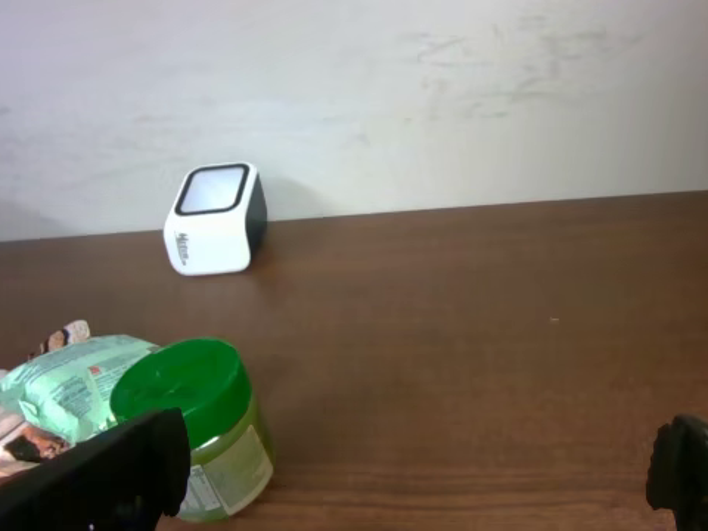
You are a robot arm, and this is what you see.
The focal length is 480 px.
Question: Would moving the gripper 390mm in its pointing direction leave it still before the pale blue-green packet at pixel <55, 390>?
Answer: no

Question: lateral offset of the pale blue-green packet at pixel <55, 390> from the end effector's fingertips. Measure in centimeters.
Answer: 21.9cm to the left

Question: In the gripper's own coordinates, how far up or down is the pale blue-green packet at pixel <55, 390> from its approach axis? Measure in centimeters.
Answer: 11.9cm down

